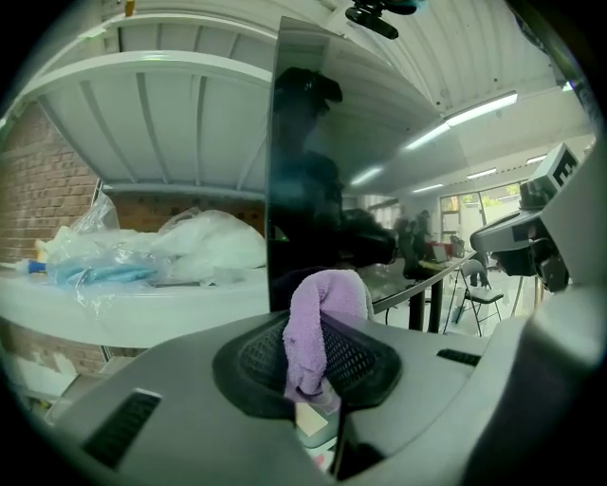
Taking point [327, 137] as the closer one, how much farther is point [235, 222]? Roughly is fine. Tell me briefly. Estimated 12 inches.
Camera distance of the purple cloth seen at [321, 302]? Roughly is fine. Tell me briefly. Roughly 4 inches from the viewpoint.
In this picture, how far from the camera is point [254, 214]? Roughly is fine. Tell me briefly. 33 inches.
